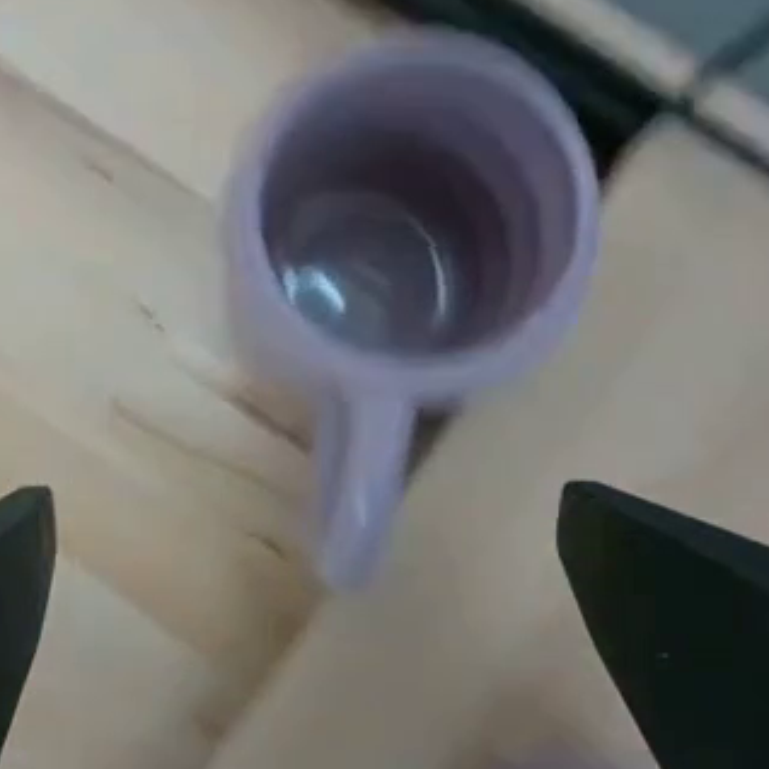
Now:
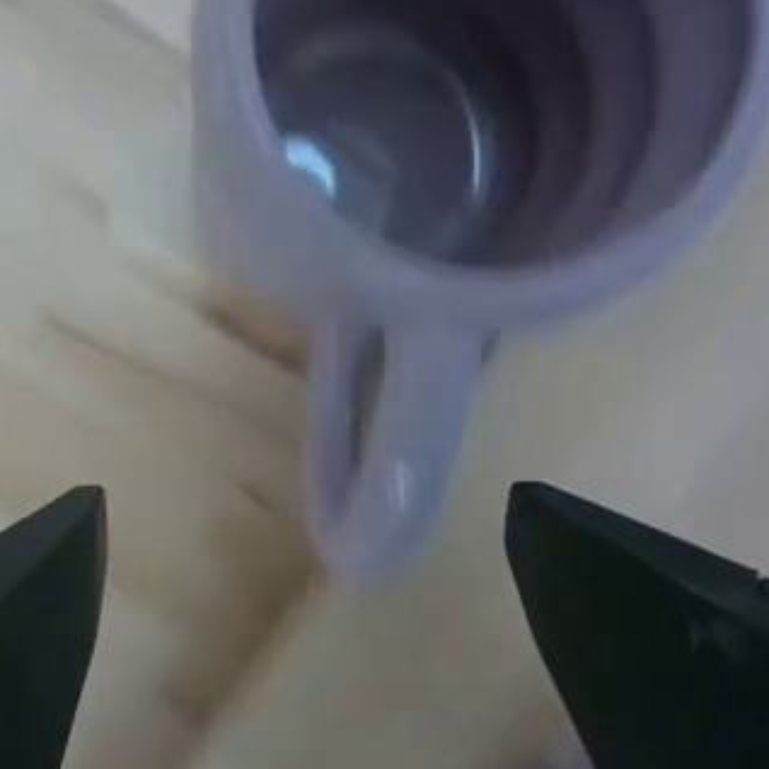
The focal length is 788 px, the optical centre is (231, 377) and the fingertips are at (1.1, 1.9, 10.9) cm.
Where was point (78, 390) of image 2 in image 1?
[136, 462]
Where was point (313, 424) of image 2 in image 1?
[314, 485]
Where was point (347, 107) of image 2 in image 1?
[340, 251]
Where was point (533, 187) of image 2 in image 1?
[481, 297]
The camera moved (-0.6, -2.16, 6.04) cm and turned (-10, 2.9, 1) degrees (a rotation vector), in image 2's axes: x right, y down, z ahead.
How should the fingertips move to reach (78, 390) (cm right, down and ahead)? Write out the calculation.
In image 1: (136, 462)
Lens distortion: small
Without the rotation = (136, 462) rotated by (10, -2.9, -1) degrees = (96, 326)
Shift in y = 326 − 390 = -64 px
Pixels from centre = 326 − 377 = -51 px
Depth = (focal length × move down − pixels from centre × move ahead) ÷ shift = (788 × (-2.16) − (-51) × 6.04) ÷ (-64) = (-1702.08 − (-308.04)) ÷ (-64) = -1394.04 ÷ (-64) = 21.8 cm
Right of the camera = (x − centre x) × depth ÷ focal length = (78 − 231) × 21.8 ÷ 788 = -4.2 cm
Down from the camera = (y − centre y) × depth ÷ focal length = (390 − 377) × 21.8 ÷ 788 = 0.4 cm
From the fingertips = (right, down, depth) − fingertips = (-4.2, 0.4, 21.8) − (1.1, 1.9, 10.9) = (-5.3, -1.5, 10.9) cm
Between the fingers? no
